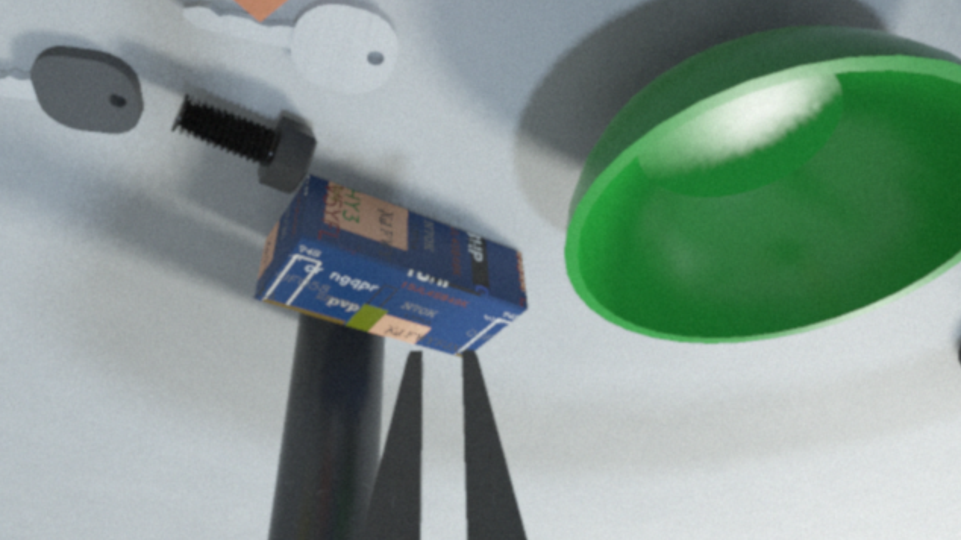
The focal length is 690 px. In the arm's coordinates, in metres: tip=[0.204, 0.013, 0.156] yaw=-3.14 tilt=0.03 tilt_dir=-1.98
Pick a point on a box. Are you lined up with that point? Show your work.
Box: at (388, 270)
Where the gripper would land: (437, 120)
Offset right in the image: about -0.013 m
Offset up in the image: about -0.033 m
Image right, in the arm's axes = (cos(yaw), sin(yaw)) = (cos(-3.14), sin(-3.14)) = (-1.000, -0.002)
Image up, in the arm's axes = (-sin(yaw), cos(yaw)) = (0.002, -1.000)
Move = offset right * image right + offset up * image up = -0.013 * (-1.000, -0.002) + (-0.033) * (0.002, -1.000) = (0.013, 0.033) m
New position = tip + move = (0.204, 0.013) + (0.013, 0.033) = (0.217, 0.046) m
Length of the move = sqrt(0.013^2 + 0.033^2) = 0.035 m
Lined up (within 0.02 m)? 0.035 >= 0.02, so no
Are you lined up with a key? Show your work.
Key: at (67, 88)
Where the gripper would land: (437, 120)
Offset right in the image: about -0.084 m
Offset up in the image: about 0.014 m
Image right, in the arm's axes = (cos(yaw), sin(yaw)) = (cos(-3.14), sin(-3.14)) = (-1.000, -0.002)
Image up, in the arm's axes = (-sin(yaw), cos(yaw)) = (0.002, -1.000)
Move = offset right * image right + offset up * image up = -0.084 * (-1.000, -0.002) + 0.014 * (0.002, -1.000) = (0.084, -0.014) m
New position = tip + move = (0.204, 0.013) + (0.084, -0.014) = (0.288, -0.001) m
Length of the move = sqrt(0.084^2 + (-0.014)^2) = 0.085 m
Lined up (within 0.02 m)? 0.085 >= 0.02, so no
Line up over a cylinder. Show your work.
Cylinder: at (328, 439)
Where the gripper would land: (437, 120)
Offset right in the image: about -0.031 m
Offset up in the image: about -0.074 m
Image right, in the arm's axes = (cos(yaw), sin(yaw)) = (cos(-3.14), sin(-3.14)) = (-1.000, -0.002)
Image up, in the arm's axes = (-sin(yaw), cos(yaw)) = (0.002, -1.000)
Move = offset right * image right + offset up * image up = -0.031 * (-1.000, -0.002) + (-0.074) * (0.002, -1.000) = (0.031, 0.074) m
New position = tip + move = (0.204, 0.013) + (0.031, 0.074) = (0.235, 0.087) m
Length of the move = sqrt(0.031^2 + 0.074^2) = 0.080 m
Lined up before moving (within 0.02 m)? 0.080 >= 0.02, so no
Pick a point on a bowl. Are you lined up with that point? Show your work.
Bowl: at (791, 184)
Where the gripper would land: (437, 120)
Offset right in the image: about 0.095 m
Offset up in the image: about -0.019 m
Image right, in the arm's axes = (cos(yaw), sin(yaw)) = (cos(-3.14), sin(-3.14)) = (-1.000, -0.002)
Image up, in the arm's axes = (-sin(yaw), cos(yaw)) = (0.002, -1.000)
Move = offset right * image right + offset up * image up = 0.095 * (-1.000, -0.002) + (-0.019) * (0.002, -1.000) = (-0.095, 0.019) m
New position = tip + move = (0.204, 0.013) + (-0.095, 0.019) = (0.109, 0.032) m
Length of the move = sqrt((-0.095)^2 + 0.019^2) = 0.097 m
Lined up (within 0.02 m)? 0.097 >= 0.02, so no
